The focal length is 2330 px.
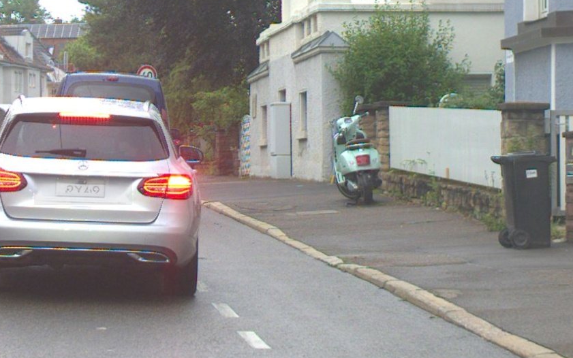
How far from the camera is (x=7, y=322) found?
50.2 ft

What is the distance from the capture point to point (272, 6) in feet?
171

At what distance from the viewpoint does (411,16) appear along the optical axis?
133ft

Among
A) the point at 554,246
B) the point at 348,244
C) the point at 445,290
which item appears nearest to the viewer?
the point at 445,290

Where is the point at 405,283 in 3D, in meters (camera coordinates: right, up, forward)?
(0.95, -0.83, 18.79)

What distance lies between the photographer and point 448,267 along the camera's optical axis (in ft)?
66.7

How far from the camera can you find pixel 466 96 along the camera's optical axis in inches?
1315

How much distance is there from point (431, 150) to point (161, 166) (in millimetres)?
16417

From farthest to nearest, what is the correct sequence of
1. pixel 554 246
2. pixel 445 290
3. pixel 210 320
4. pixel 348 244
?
pixel 348 244 → pixel 554 246 → pixel 445 290 → pixel 210 320

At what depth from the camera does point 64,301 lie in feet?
54.4

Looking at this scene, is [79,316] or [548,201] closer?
[79,316]

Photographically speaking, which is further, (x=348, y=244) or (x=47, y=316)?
(x=348, y=244)

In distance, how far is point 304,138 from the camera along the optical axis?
4375 cm

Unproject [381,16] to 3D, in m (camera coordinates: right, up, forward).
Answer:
(1.65, 2.80, 40.55)

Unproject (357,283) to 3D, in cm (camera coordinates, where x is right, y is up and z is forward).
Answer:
(58, -85, 1916)

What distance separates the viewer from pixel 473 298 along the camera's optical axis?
1706 cm

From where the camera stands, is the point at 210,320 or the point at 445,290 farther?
the point at 445,290

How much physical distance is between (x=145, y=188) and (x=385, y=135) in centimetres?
1559

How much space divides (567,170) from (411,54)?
16.8 meters

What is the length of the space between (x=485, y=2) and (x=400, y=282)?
2246 centimetres

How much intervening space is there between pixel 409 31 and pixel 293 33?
7485 millimetres

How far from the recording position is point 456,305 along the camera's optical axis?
16.6 m

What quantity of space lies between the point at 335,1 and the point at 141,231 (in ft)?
81.1
